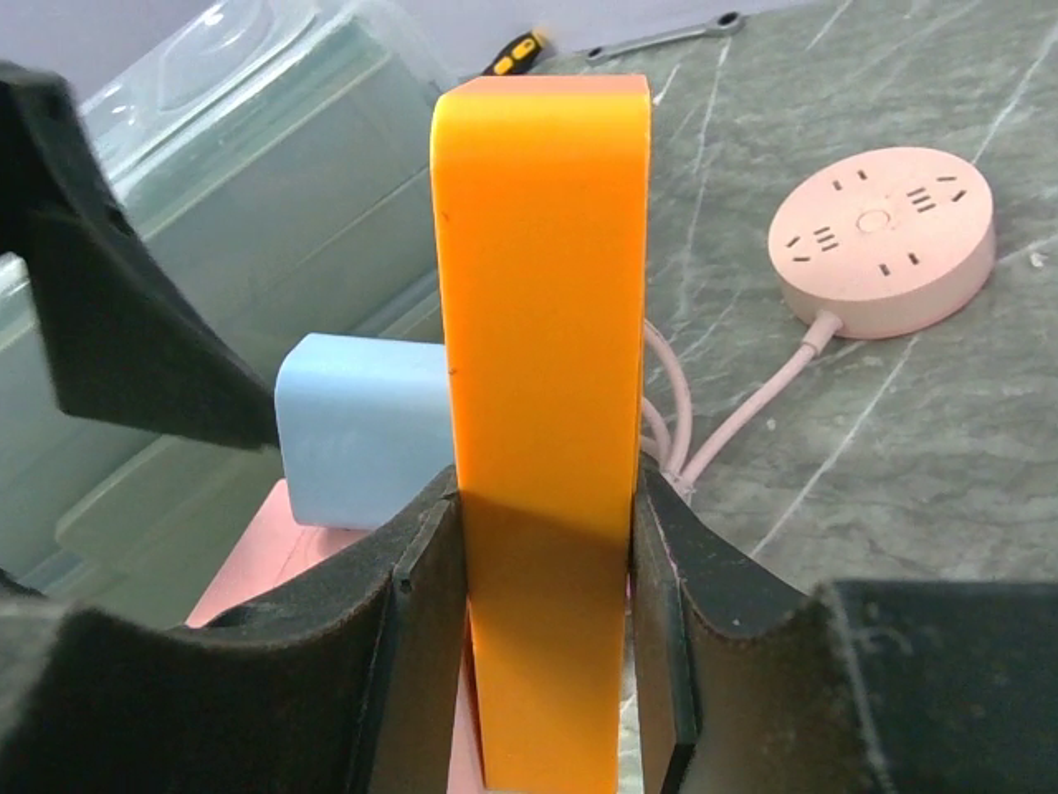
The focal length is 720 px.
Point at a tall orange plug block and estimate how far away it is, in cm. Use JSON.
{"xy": [539, 139], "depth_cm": 9.4}
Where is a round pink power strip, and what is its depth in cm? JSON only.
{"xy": [880, 239], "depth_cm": 33.2}
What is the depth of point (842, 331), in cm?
33.7
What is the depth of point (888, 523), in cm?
28.5
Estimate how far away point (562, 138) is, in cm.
9.4
